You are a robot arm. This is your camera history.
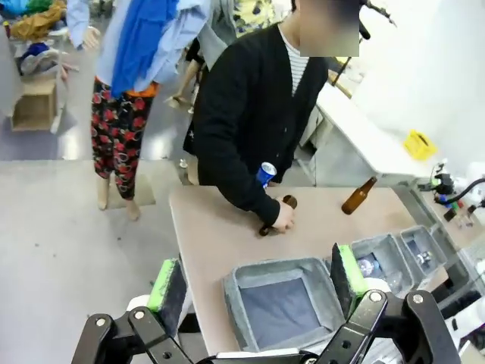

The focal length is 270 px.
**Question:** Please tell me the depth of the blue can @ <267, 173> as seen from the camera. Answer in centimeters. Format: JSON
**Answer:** {"estimate_cm": 82.2}

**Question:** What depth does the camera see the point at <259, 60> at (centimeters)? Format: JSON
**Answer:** {"estimate_cm": 70.0}

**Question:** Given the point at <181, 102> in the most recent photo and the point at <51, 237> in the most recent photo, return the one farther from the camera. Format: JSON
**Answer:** {"estimate": "point at <181, 102> in the most recent photo"}

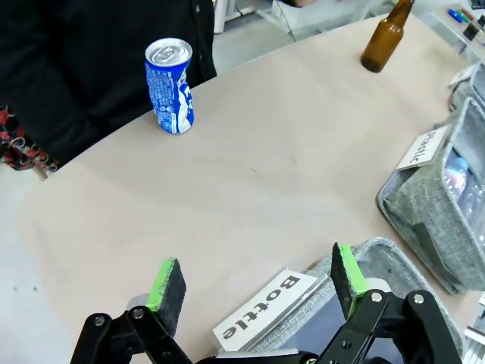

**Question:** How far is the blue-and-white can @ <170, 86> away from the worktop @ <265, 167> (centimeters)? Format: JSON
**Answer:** {"estimate_cm": 16.3}

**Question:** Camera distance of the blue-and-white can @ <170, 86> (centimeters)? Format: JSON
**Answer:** {"estimate_cm": 29.0}

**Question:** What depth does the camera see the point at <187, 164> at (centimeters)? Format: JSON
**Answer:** {"estimate_cm": 35.8}

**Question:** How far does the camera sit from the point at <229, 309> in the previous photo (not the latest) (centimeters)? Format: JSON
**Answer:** {"estimate_cm": 58.7}

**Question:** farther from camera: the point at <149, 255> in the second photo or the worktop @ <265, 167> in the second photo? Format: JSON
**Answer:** {"estimate": "worktop @ <265, 167> in the second photo"}

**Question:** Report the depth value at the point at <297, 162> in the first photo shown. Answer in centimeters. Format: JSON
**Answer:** {"estimate_cm": 288.9}

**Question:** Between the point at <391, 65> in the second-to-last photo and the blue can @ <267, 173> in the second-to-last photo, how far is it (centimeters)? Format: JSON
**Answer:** {"estimate_cm": 190.2}

